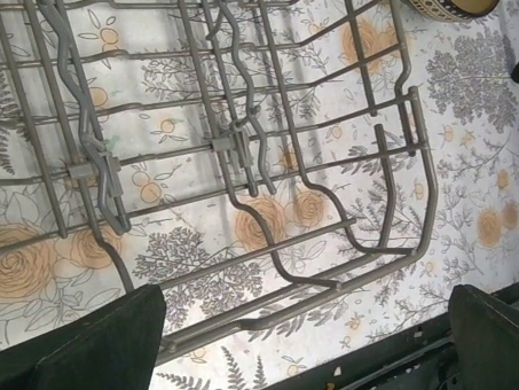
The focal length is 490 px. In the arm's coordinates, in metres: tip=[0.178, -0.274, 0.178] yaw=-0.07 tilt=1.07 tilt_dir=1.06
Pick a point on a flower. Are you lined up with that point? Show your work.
Flower: at (12, 274)
Spot straight below the gripper: (133, 270)
Error right in the image ~ -0.061 m
Error up in the image ~ -0.001 m
Image right, in the arm's axes = (cos(yaw), sin(yaw)) = (cos(-0.07), sin(-0.07)) = (0.998, -0.070)
Image up, in the arm's axes = (-sin(yaw), cos(yaw)) = (0.070, 0.998)
Move = error right * image right + error up * image up = -0.061 * (0.998, -0.070) + (-0.001) * (0.070, 0.998) = (-0.061, 0.003) m
Target = tip + move = (0.178, -0.274) + (-0.061, 0.003) = (0.117, -0.271) m
Distance to move = sqrt((-0.061)**2 + 0.003**2) = 0.061 m
Lined up (within 0.02 m)? 0.061 >= 0.02, so no
